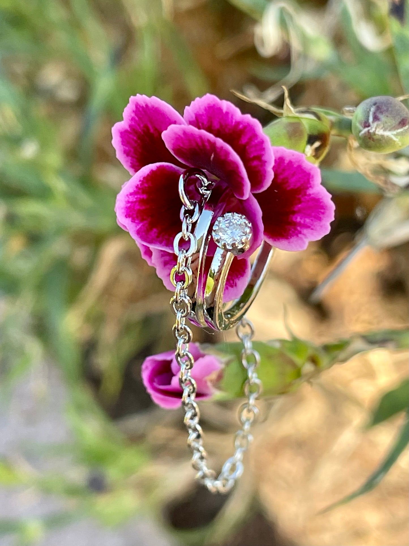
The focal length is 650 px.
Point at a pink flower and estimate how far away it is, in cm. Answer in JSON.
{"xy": [227, 166], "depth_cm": 6.3}
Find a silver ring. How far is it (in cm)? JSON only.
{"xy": [217, 278], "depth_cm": 6.8}
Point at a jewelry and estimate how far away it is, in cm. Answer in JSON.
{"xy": [214, 315], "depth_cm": 7.0}
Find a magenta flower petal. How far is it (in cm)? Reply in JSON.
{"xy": [295, 203], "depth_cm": 6.6}
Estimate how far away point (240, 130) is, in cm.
6.2
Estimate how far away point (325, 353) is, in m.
0.09
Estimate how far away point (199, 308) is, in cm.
7.0
